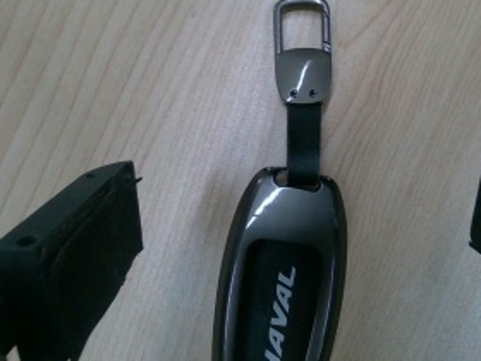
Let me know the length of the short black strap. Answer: 0.029 meters
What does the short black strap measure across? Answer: 0.011 meters
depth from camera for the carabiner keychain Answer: 0.122 meters
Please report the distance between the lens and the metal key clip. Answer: 0.133 meters
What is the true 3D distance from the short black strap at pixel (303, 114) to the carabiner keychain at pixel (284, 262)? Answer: 0.051 meters
